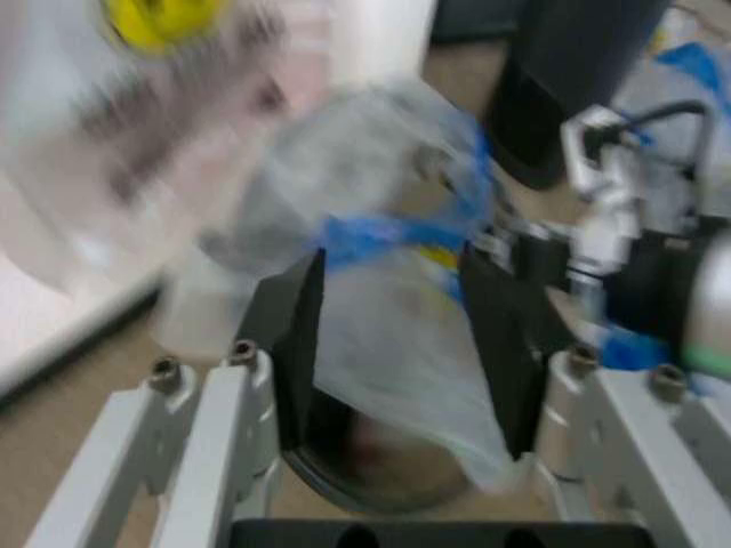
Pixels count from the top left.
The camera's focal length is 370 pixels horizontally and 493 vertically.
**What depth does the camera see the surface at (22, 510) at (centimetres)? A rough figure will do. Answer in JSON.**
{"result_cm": 45}

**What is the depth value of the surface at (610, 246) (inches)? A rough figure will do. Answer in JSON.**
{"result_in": 9}

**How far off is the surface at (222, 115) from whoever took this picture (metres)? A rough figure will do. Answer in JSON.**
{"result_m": 0.44}

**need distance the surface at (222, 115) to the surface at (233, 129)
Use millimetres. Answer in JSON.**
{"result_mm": 24}

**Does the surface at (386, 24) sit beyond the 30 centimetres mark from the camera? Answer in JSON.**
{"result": true}

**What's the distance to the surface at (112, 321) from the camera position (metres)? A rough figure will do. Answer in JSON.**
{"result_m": 0.54}

